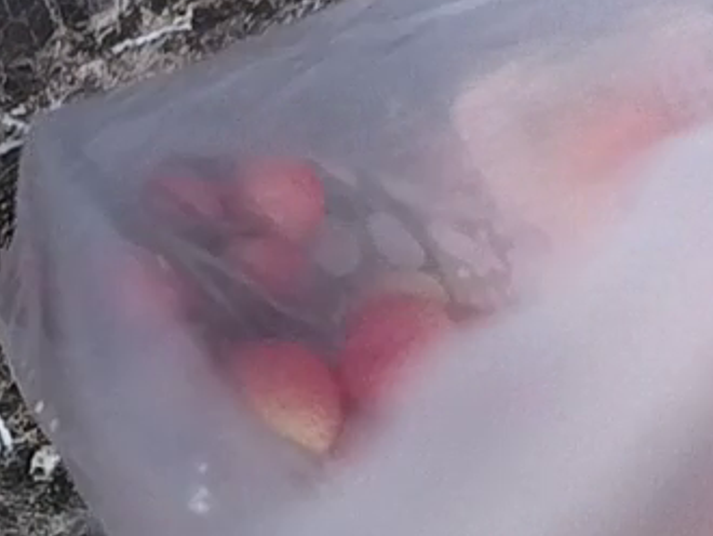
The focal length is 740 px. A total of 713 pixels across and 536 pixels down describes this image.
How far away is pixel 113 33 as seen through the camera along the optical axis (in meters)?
0.34

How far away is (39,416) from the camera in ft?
0.96

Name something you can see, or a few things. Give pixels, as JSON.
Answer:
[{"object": "zip-top bag", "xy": [549, 524]}]

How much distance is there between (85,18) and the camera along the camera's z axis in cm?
33.4

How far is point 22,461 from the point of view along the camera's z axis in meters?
0.29

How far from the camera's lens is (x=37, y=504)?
28.6cm

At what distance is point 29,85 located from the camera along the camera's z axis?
31.8cm

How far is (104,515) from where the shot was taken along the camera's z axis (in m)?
0.30

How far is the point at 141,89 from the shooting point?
335 millimetres
